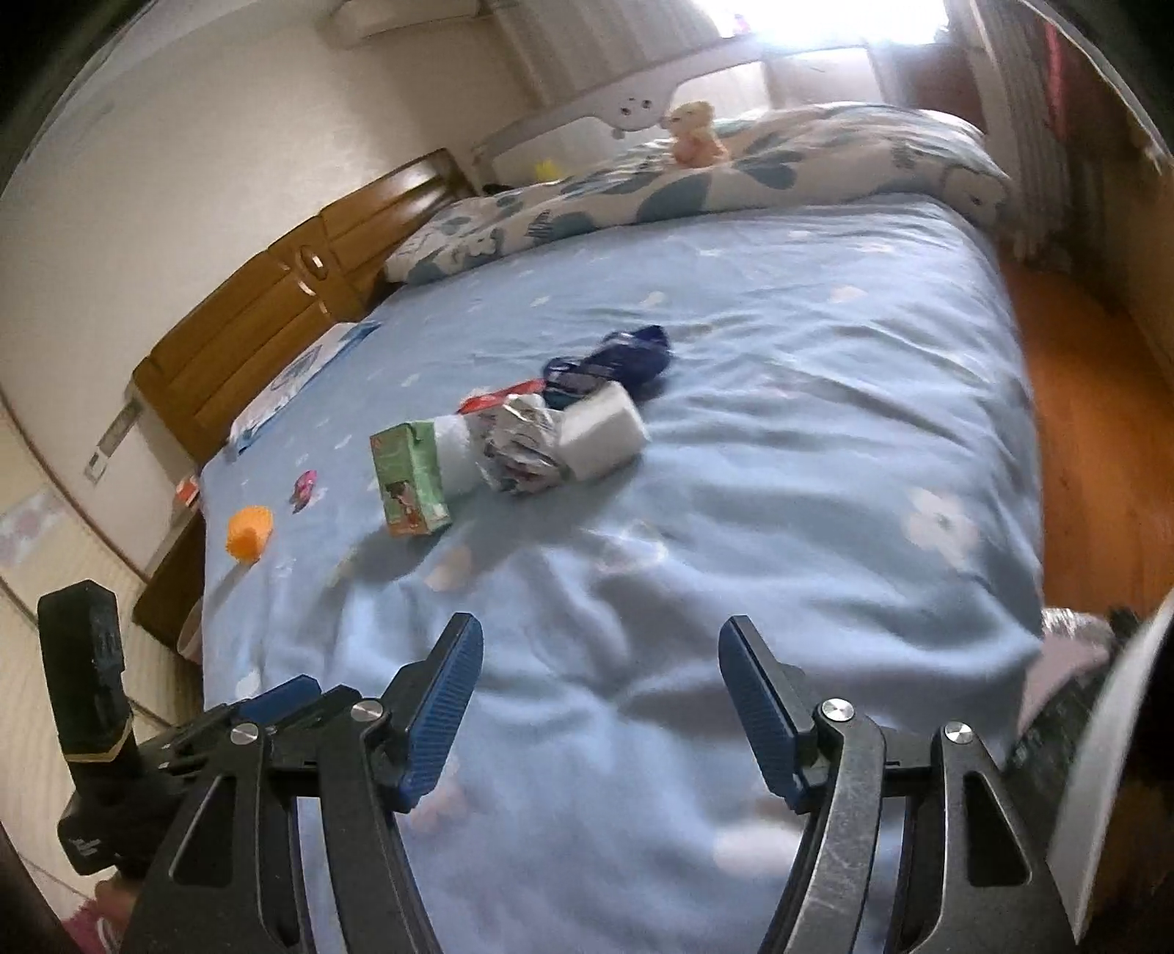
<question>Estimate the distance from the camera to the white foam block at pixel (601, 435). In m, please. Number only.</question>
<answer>0.258</answer>
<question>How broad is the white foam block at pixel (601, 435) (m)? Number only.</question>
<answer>0.052</answer>
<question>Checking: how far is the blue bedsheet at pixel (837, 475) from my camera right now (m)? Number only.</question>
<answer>0.192</answer>
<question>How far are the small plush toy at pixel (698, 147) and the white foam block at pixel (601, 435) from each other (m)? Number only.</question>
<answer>0.962</answer>
